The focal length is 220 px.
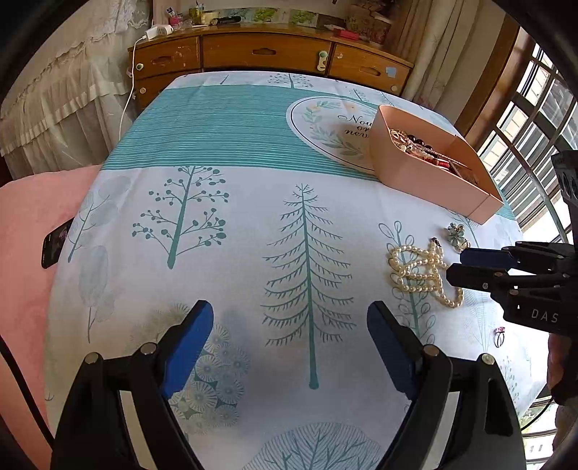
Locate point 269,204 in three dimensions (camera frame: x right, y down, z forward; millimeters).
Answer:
(-15, -34, 181)

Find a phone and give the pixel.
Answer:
(56,243)

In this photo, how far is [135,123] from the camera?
0.231 metres

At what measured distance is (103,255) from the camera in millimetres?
138

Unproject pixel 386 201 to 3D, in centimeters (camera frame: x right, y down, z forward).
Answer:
(9.8, -4.3, 20.1)

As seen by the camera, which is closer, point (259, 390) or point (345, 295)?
point (259, 390)

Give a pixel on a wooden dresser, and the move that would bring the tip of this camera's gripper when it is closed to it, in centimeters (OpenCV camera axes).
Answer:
[267,54], offset (-7.3, -74.9, 47.3)

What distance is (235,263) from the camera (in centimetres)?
15.2

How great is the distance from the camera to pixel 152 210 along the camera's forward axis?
165mm

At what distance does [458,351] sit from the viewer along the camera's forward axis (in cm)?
13.3

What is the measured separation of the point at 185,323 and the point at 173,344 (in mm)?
16

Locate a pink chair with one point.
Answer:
(33, 231)

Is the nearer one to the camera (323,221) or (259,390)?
(259,390)

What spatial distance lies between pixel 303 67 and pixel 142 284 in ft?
2.931

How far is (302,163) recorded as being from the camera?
0.694ft

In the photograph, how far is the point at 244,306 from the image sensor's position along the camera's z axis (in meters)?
0.138

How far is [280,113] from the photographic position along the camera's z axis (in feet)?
0.853

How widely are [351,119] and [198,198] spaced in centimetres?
24.4

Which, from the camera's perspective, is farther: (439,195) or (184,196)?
(439,195)

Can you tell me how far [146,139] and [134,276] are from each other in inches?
7.23
